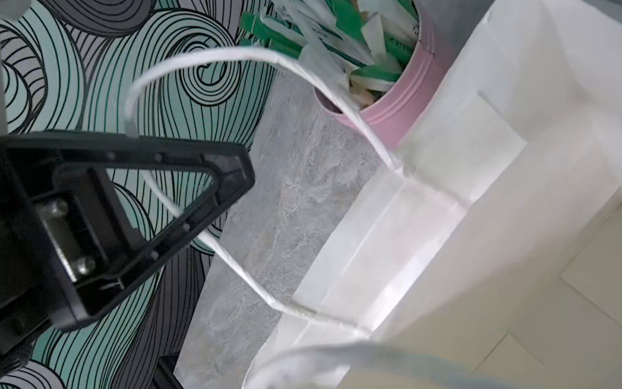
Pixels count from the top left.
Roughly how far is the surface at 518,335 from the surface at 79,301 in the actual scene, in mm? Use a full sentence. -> Measured point to point, the surface at 518,335 and the surface at 79,301 are 339mm apart.
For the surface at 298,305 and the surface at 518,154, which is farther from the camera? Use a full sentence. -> Measured from the camera, the farther of the surface at 298,305 and the surface at 518,154 is the surface at 298,305.
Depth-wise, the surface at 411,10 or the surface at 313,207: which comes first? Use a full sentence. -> Of the surface at 411,10 and the surface at 313,207, the shallower in depth is the surface at 411,10.
